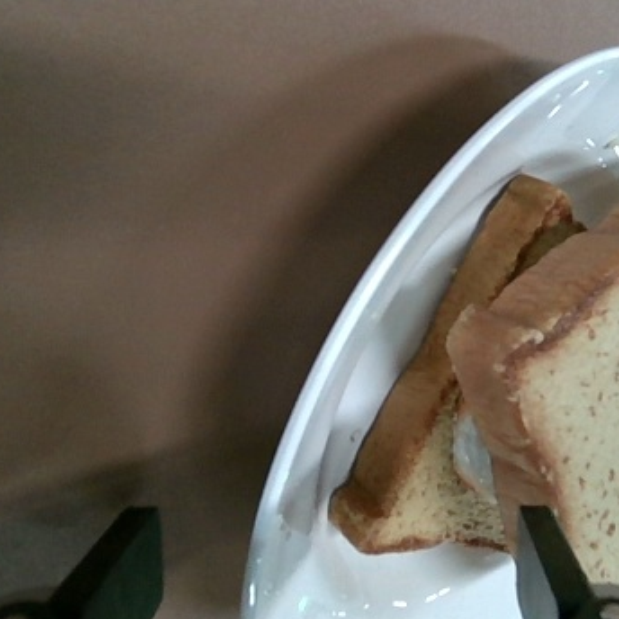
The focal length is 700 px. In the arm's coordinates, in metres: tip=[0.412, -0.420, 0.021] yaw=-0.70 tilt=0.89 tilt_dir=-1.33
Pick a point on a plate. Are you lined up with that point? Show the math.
Plate: at (339, 618)
Spot straight below the gripper: (305, 499)
Gap right in the picture ≈ 0.005 m
Gap up in the picture ≈ -0.057 m
Picture right, in the arm's axes = (cos(yaw), sin(yaw)) = (cos(-0.70), sin(-0.70)) = (0.765, -0.644)
Picture up, in the arm's axes = (-sin(yaw), cos(yaw)) = (0.644, 0.765)
Move = gap right × picture right + gap up × picture up = 0.005 × (0.765, -0.644) + (-0.057) × (0.644, 0.765) = (-0.033, -0.047) m
New position = tip + move = (0.412, -0.420) + (-0.033, -0.047) = (0.379, -0.467) m
Length of the move = √((-0.033)² + (-0.047)²) = 0.057 m
Lined up (within 0.02 m)? 0.057 ≥ 0.02, so no
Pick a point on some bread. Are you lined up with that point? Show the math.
Bread: at (603, 373)
Spot straight below the gripper: (305, 499)
Gap right in the picture ≈ 0.064 m
Gap up in the picture ≈ 0.025 m
Picture right, in the arm's axes = (cos(yaw), sin(yaw)) = (cos(-0.70), sin(-0.70)) = (0.765, -0.644)
Picture up, in the arm's axes = (-sin(yaw), cos(yaw)) = (0.644, 0.765)
Move = gap right × picture right + gap up × picture up = 0.064 × (0.765, -0.644) + 0.025 × (0.644, 0.765) = (0.065, -0.022) m
New position = tip + move = (0.412, -0.420) + (0.065, -0.022) = (0.477, -0.442) m
Length of the move = √(0.065² + (-0.022)²) = 0.069 m
Lined up (within 0.02 m)? 0.069 ≥ 0.02, so no
